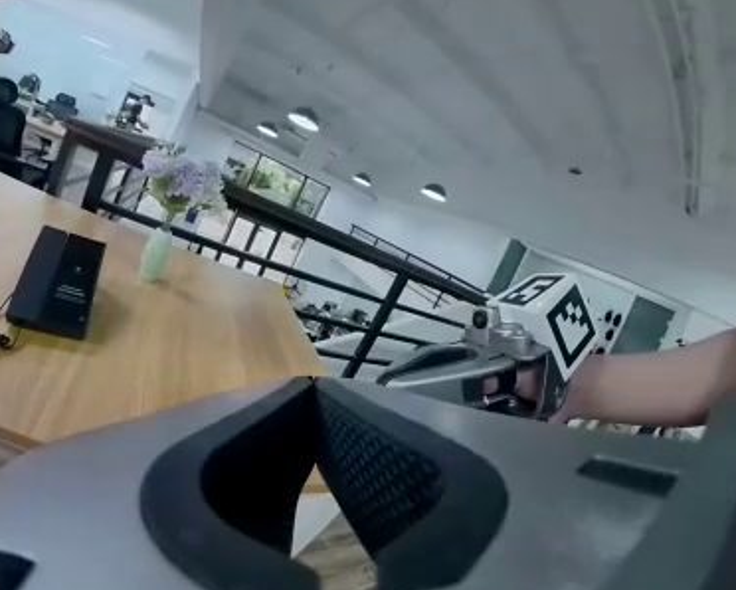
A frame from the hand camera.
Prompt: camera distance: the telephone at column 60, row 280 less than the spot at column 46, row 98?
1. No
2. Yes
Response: 2

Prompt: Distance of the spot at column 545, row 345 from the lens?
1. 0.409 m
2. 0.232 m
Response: 2

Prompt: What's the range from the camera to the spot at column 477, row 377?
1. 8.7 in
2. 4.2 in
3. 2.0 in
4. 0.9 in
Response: 1

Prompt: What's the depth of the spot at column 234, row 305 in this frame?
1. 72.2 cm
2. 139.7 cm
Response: 1

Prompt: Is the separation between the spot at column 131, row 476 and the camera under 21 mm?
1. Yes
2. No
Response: 2

